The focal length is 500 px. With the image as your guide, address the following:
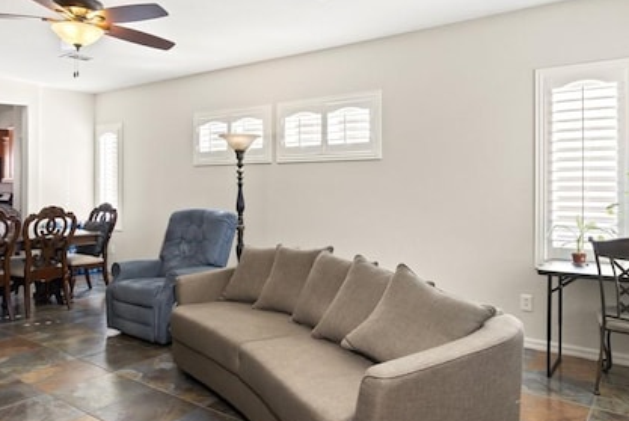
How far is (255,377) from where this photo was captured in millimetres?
2584

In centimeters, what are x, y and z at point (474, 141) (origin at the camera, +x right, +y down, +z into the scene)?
(136, -60, 436)

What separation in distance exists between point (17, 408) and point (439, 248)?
341 centimetres

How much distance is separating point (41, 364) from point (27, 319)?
1.44 metres

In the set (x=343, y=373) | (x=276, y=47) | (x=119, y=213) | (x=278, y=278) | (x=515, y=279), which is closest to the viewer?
(x=343, y=373)

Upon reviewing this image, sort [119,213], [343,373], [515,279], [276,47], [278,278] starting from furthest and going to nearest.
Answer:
[119,213] > [276,47] > [515,279] > [278,278] > [343,373]

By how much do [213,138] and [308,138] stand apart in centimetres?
148

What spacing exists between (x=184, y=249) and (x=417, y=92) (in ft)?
8.64

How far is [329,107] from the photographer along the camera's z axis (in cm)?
522

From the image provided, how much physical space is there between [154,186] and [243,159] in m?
1.77

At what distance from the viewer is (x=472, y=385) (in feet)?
6.93

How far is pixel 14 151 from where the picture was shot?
309 inches

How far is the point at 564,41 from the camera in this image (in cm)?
396

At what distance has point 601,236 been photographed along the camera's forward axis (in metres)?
3.86

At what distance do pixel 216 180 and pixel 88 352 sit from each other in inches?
110

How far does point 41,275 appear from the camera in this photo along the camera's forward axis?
5.06 meters

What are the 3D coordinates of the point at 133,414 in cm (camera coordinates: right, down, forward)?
(-105, 117, 290)

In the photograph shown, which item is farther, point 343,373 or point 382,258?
point 382,258

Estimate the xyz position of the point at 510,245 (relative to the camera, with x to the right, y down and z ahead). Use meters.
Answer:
(1.60, 0.28, 4.23)

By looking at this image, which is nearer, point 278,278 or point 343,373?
point 343,373

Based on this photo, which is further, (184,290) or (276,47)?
(276,47)

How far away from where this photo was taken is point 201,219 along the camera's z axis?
15.6 ft

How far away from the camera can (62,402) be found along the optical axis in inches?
120
